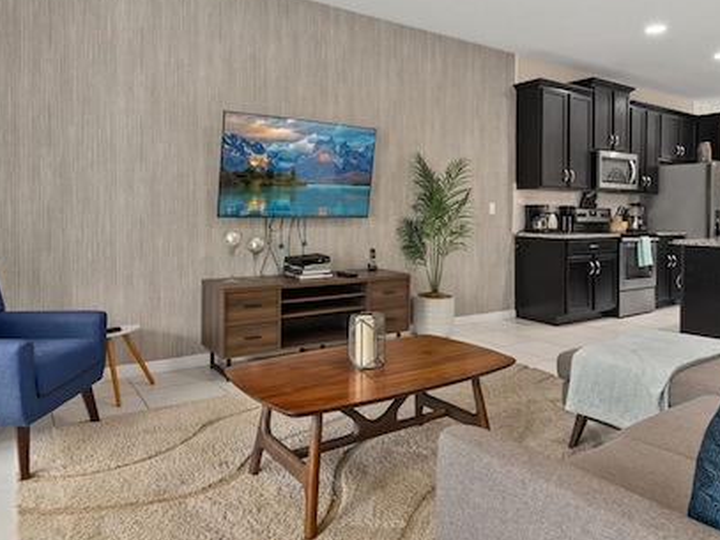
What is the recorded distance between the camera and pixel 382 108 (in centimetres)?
465

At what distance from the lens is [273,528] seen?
1.91 meters

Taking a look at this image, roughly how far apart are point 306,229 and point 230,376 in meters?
2.27

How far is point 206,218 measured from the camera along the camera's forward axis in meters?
3.88

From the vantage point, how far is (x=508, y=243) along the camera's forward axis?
5.68 metres

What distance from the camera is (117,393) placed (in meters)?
3.11

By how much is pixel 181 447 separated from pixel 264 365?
0.59 m

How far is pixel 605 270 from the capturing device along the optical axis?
558 cm

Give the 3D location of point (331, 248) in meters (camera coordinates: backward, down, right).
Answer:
(-4.47, -0.18, -0.22)

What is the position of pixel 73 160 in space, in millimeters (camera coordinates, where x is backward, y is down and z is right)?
(-3388, -672, -1739)

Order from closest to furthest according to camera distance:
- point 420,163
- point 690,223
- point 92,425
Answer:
point 92,425
point 420,163
point 690,223

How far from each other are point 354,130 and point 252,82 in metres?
0.87

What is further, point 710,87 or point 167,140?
point 710,87

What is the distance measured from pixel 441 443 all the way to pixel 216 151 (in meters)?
3.17

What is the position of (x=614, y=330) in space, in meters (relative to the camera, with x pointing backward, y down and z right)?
(-5.12, 0.55, 2.36)

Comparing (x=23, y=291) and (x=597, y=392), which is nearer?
(x=597, y=392)

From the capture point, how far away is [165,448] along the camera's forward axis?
2.52 m

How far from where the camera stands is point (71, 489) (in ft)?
7.10

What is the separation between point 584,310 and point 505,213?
123 centimetres

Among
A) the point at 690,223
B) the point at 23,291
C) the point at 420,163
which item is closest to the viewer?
the point at 23,291

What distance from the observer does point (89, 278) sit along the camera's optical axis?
3488 mm

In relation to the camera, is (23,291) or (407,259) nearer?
(23,291)

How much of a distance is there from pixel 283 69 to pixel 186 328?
6.61 ft
